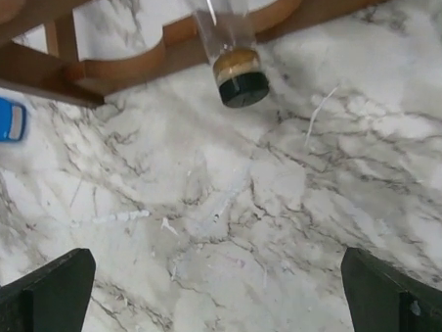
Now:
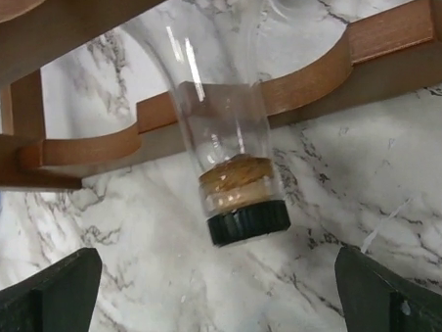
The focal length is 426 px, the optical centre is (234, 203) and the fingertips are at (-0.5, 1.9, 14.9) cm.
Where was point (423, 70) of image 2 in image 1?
[345, 0]
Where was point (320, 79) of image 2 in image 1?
[283, 7]
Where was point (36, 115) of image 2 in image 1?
[72, 45]
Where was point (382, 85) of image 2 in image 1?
[321, 11]
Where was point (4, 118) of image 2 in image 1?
[50, 46]
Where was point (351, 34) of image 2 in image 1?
out of view
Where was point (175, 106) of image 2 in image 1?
[196, 22]
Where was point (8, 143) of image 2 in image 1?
[56, 63]
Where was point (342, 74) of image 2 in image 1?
[297, 1]
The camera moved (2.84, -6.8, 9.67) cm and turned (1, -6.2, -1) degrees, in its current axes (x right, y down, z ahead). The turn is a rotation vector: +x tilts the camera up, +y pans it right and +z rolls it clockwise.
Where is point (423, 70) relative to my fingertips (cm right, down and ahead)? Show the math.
Match in image 1: (345, 0)
Lens distortion: small
With the camera's turn undone = (345, 0) rotated by (-1, 6.2, 1) degrees = (398, 4)
Disparity in y = 4 − 70 = -66 px
Pixels from centre = 4 − 203 = -199 px
Depth = (focal length × move down − pixels from centre × move ahead) ÷ disparity = (426 × (-6.8) − (-199) × 9.67) ÷ (-66) = (-2896.8 − (-1924.33)) ÷ (-66) = -972.47 ÷ (-66) = 14.7 cm
Right of the camera ≈ 6.7 cm
Down from the camera ≈ -4.7 cm
Offset = (right, down, depth) − fingertips = (6.7, -4.7, 14.7) − (-0.5, 1.9, 14.9) = (7.2, -6.6, -0.2) cm
Between the fingers? no
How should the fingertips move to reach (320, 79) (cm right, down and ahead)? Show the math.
Match in image 1: (283, 7)
Lens distortion: small
With the camera's turn undone = (283, 7) rotated by (-1, 6.2, 1) degrees = (333, 14)
Disparity in y = 14 − 79 = -65 px
Pixels from centre = 14 − 203 = -189 px
Depth = (focal length × move down − pixels from centre × move ahead) ÷ disparity = (426 × (-6.8) − (-189) × 9.67) ÷ (-65) = (-2896.8 − (-1827.63)) ÷ (-65) = -1069.17 ÷ (-65) = 16.4 cm
Right of the camera = (x − centre x) × depth ÷ focal length = (320 − 234) × 16.4 ÷ 426 = 3.3 cm
Down from the camera = (y − centre y) × depth ÷ focal length = (79 − 203) × 16.4 ÷ 426 = -4.8 cm
Offset = (right, down, depth) − fingertips = (3.3, -4.8, 16.4) − (-0.5, 1.9, 14.9) = (3.8, -6.7, 1.5) cm
Between the fingers? no
